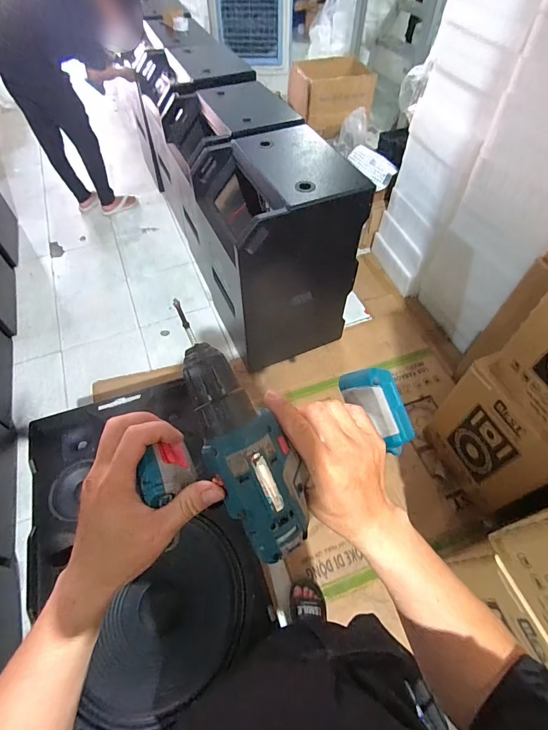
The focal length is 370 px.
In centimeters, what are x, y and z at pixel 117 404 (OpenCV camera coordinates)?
(-46.8, 11.7, 112.2)

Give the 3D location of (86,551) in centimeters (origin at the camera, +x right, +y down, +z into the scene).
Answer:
(-14.4, 14.3, 29.0)

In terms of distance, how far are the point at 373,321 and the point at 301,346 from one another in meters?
0.472

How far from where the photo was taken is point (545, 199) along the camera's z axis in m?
1.263

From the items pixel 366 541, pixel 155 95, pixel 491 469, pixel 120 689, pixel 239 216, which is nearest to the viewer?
pixel 366 541

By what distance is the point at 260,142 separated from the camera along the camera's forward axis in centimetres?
139.6

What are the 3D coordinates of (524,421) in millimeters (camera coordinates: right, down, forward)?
(746, 165, 1106)

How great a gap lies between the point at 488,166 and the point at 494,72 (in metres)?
0.299

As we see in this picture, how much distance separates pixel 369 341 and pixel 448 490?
0.817 meters

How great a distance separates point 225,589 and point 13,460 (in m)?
1.123

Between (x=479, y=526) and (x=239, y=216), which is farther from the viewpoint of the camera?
(x=239, y=216)

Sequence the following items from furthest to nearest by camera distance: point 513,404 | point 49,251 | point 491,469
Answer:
1. point 49,251
2. point 491,469
3. point 513,404

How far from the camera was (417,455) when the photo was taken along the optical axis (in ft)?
5.163

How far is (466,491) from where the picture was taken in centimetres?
142.1

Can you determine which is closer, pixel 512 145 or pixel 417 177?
pixel 512 145

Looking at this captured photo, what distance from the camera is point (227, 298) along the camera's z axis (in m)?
1.647

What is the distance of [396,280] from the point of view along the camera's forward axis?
2171 millimetres

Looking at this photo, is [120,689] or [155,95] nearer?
[120,689]

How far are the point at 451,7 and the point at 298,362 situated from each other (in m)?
1.520

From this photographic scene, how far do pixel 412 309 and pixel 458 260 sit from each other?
0.460 metres

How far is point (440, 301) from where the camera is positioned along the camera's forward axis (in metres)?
1.906

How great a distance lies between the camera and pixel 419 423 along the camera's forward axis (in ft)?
5.661

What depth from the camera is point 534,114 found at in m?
1.208
